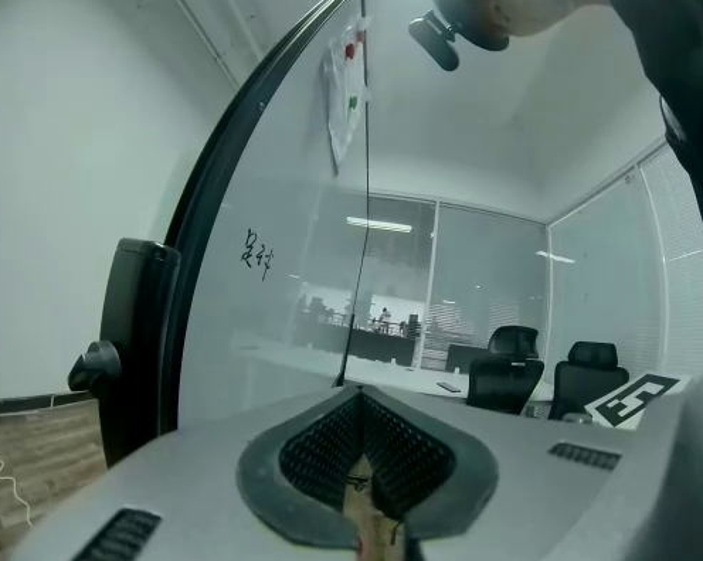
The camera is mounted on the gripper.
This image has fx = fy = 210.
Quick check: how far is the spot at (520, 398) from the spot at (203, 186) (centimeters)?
Roughly 163.6 cm

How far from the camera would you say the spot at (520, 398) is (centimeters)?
Roughly 99.5 cm

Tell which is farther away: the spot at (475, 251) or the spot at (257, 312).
The spot at (475, 251)

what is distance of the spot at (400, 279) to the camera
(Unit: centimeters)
Roughly 197.1 cm

